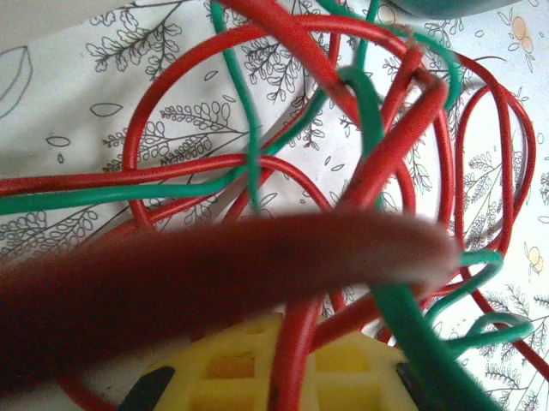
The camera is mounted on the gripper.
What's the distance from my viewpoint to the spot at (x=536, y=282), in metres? Around 0.160 m
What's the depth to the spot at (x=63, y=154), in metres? Around 0.076 m
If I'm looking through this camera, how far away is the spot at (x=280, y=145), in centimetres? Around 10.0 cm
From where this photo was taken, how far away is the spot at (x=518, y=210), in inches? Around 6.1 in
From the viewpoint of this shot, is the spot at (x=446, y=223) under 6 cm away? No
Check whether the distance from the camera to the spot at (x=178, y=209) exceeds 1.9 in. Yes
